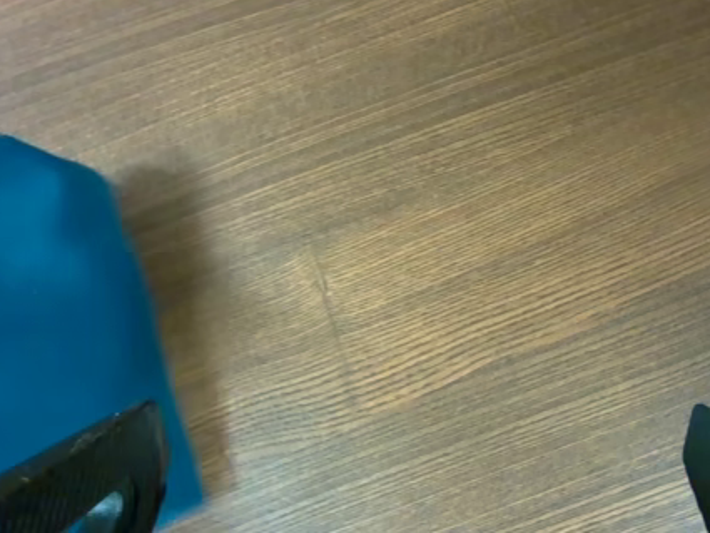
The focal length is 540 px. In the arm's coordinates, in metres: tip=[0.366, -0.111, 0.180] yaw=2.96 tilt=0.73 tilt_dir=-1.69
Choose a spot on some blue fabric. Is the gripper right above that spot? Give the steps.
Blue fabric: pixel (32, 326)
Going straight down, the gripper lands at: (460, 411)
Offset right in the picture ≈ -0.221 m
Offset up in the picture ≈ 0.039 m
Picture right, in the arm's axes = (cos(yaw), sin(yaw)) = (cos(2.96), sin(2.96)) = (-0.984, 0.181)
Picture up, in the arm's axes = (-sin(yaw), cos(yaw)) = (-0.181, -0.984)
Move = offset right × picture right + offset up × picture up = -0.221 × (-0.984, 0.181) + 0.039 × (-0.181, -0.984) = (0.210, -0.078) m
Goal = tip + move = (0.366, -0.111) + (0.210, -0.078) = (0.576, -0.189) m
Length of the move = √(0.210² + (-0.078)²) = 0.224 m
Lined up (within 0.02 m)? 0.224 ≥ 0.02, so no
